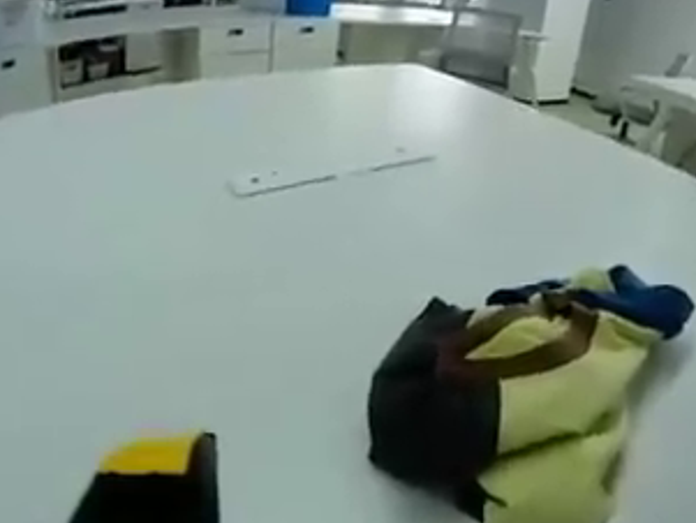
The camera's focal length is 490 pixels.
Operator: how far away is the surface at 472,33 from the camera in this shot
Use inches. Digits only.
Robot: 110.9
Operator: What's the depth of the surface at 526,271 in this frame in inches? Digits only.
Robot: 17.6
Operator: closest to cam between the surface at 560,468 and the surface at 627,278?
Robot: surface at 560,468
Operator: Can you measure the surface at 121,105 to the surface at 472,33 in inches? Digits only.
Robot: 101.9
